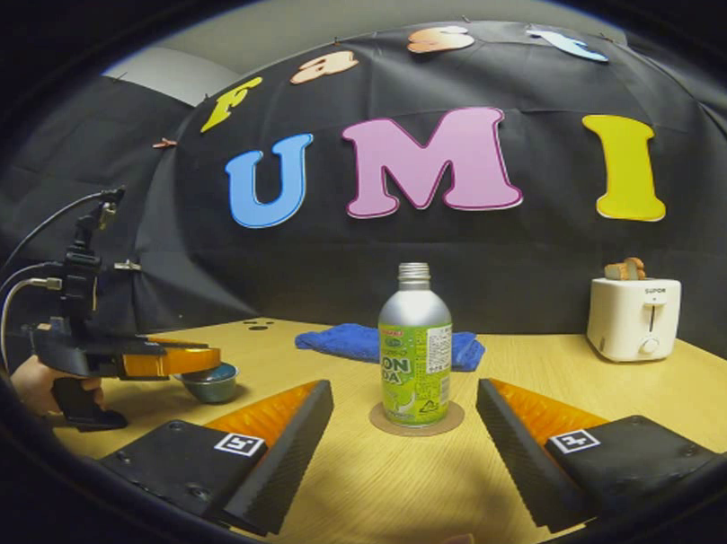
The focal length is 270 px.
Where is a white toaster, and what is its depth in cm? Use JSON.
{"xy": [622, 329], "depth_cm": 31.9}
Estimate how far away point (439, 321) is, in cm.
21.7
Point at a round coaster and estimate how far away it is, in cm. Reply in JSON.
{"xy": [455, 417], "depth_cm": 24.7}
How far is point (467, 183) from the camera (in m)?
0.471
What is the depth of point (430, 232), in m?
0.526
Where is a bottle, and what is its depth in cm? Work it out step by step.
Pixel: (414, 320)
Edge pixels: (380, 345), (450, 345)
Span in the image = 450 - 380 = 70 px
True span ≈ 5.8 cm
Distance = focal length · true span / span in the image = 270 · 5.8 / 70 = 22.4 cm
